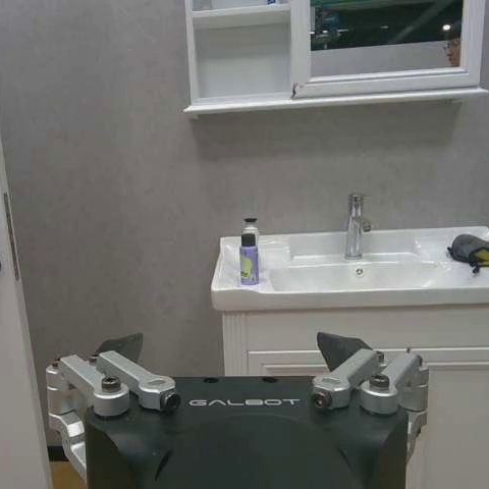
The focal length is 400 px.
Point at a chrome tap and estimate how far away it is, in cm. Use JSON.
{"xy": [359, 224], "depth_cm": 114.8}
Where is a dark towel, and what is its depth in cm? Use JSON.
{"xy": [477, 252], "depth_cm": 102.1}
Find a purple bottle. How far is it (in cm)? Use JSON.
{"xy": [248, 239], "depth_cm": 95.6}
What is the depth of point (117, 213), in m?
1.282
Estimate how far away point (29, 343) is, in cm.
80.7
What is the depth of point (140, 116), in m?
1.218
